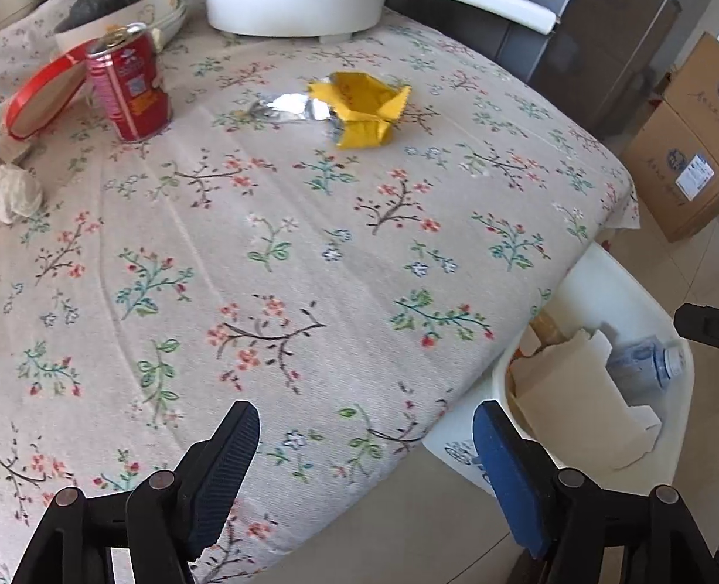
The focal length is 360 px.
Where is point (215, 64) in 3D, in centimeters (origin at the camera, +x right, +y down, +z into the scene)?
(-14.5, -23.0, 28.8)

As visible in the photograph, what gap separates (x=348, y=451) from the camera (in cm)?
14.9

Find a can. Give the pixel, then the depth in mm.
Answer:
[129,88], 184 mm

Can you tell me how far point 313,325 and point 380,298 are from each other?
1.50 inches

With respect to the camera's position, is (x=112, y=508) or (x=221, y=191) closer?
(x=112, y=508)

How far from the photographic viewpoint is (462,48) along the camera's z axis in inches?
15.09

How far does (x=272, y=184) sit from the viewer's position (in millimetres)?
216

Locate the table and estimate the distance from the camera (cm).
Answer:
(321, 269), 19.1 cm

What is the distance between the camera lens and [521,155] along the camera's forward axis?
0.273m

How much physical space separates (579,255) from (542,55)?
0.406m

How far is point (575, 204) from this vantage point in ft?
0.835

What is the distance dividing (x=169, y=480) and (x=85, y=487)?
0.112 m

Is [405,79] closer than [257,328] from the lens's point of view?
No

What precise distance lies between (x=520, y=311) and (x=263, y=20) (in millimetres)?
367

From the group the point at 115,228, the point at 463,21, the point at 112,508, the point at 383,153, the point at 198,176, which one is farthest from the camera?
the point at 463,21

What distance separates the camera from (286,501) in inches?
5.31

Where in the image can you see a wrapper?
(362, 108)

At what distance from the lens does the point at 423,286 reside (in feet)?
0.639

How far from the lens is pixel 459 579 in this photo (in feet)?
1.221

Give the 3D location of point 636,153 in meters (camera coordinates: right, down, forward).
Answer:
(0.866, -0.456, 0.827)
